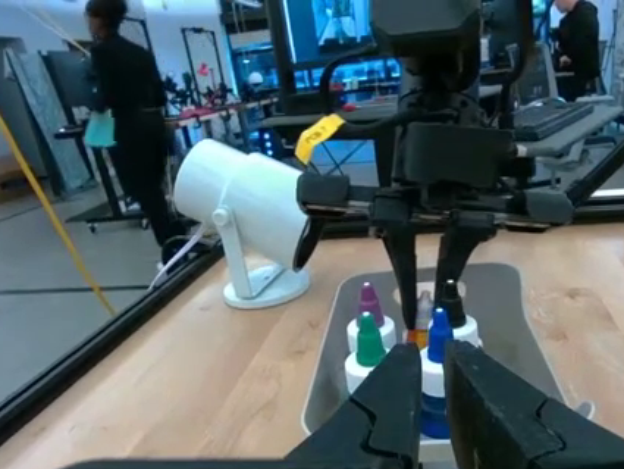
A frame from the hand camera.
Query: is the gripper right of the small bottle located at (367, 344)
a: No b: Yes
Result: b
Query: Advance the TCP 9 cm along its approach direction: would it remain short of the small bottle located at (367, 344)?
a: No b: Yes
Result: b
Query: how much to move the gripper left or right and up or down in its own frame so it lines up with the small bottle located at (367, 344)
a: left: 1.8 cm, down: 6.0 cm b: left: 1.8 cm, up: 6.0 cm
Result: a
